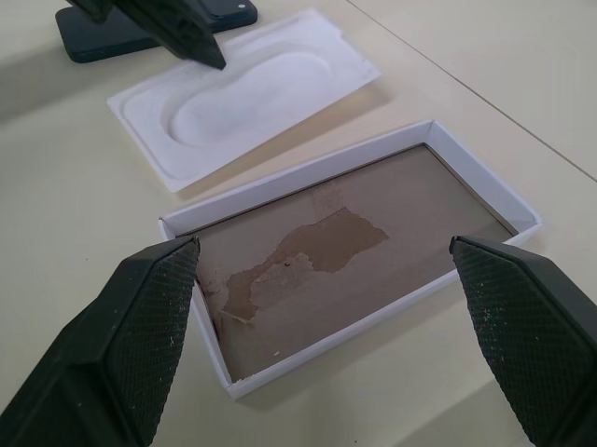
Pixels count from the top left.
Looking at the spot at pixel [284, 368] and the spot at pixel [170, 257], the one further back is the spot at pixel [284, 368].
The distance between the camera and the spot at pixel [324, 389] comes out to 16.1cm.
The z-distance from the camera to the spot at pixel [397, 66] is 29.4cm.
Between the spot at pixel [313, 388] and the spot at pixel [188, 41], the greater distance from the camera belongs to the spot at pixel [188, 41].
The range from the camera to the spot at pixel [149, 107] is 26.1cm.
